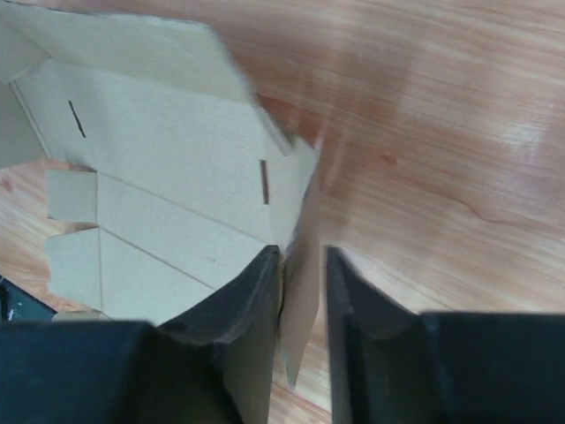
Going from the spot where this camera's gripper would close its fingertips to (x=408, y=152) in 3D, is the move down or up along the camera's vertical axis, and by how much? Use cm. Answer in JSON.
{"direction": "up", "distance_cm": 5.0}

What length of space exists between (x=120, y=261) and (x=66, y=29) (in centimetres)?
18.3

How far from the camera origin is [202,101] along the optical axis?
23.5 cm

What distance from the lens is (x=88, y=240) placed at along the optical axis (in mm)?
337

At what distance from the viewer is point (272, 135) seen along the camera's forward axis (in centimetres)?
22.7

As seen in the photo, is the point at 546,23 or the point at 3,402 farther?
the point at 546,23

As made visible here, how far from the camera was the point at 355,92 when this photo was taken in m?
0.210

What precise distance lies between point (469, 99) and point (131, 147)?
225 mm

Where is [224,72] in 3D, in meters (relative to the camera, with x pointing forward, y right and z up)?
(0.206, -0.031, 0.075)

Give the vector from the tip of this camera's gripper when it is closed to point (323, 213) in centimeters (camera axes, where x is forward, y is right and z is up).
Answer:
(8.9, 2.4, 1.6)

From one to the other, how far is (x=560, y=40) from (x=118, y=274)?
0.344 metres

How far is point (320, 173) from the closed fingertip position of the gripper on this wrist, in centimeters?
9.5

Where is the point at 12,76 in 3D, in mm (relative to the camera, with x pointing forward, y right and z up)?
(279, -193, 97)

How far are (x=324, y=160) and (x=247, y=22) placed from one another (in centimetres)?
9.5

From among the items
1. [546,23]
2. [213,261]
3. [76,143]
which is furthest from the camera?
[76,143]

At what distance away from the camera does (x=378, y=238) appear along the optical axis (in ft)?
0.744

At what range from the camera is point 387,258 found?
228mm

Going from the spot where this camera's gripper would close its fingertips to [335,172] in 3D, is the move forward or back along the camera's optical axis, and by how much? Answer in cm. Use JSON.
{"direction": "forward", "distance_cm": 7.8}

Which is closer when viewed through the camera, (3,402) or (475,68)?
(3,402)

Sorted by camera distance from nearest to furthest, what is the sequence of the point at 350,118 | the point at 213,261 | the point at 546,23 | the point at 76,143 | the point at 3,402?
the point at 3,402 → the point at 546,23 → the point at 350,118 → the point at 213,261 → the point at 76,143

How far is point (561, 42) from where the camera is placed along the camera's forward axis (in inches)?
6.42

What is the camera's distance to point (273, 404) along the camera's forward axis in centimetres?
30.2

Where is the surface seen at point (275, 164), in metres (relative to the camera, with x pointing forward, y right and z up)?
(0.233, -0.004, 0.029)

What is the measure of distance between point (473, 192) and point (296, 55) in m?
0.126

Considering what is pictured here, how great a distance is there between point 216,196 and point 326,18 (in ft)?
0.430

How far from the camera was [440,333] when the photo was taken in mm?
36

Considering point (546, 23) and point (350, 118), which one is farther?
point (350, 118)
